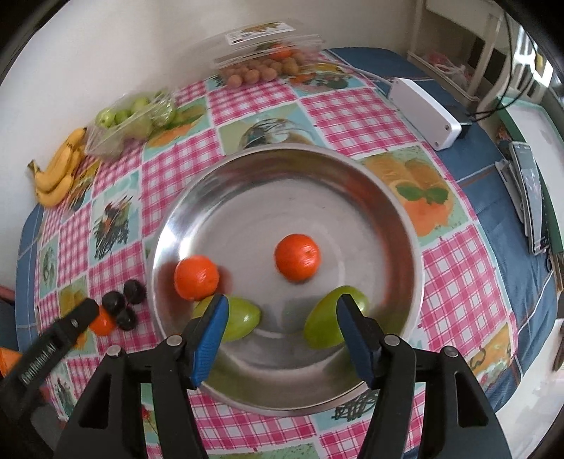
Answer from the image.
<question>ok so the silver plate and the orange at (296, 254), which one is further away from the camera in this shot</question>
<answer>the silver plate</answer>
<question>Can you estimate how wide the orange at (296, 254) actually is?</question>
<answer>approx. 34 mm</answer>
